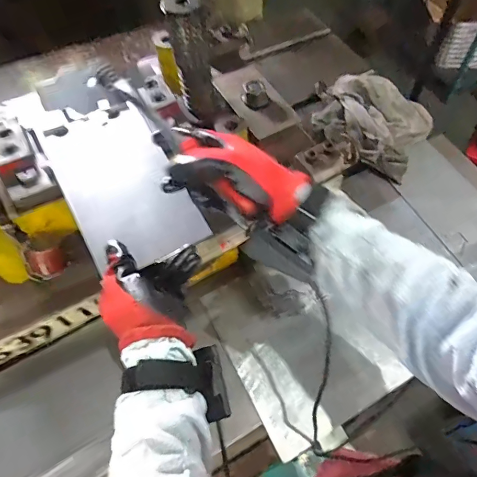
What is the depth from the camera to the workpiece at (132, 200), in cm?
46.6
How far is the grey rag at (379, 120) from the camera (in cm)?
78.4
